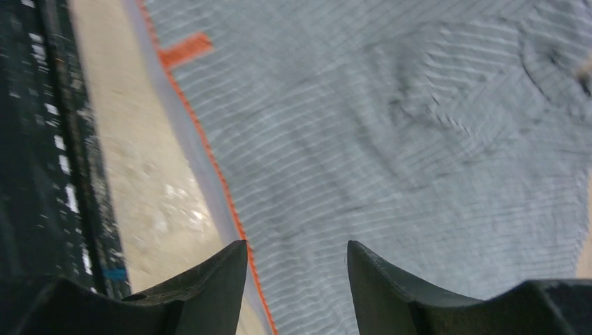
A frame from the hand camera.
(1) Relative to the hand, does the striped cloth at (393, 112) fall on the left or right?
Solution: right
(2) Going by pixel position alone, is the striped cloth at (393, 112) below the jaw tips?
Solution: no
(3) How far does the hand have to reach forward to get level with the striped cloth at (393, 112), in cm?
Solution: 8.5 centimeters
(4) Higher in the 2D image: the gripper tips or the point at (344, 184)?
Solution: the point at (344, 184)
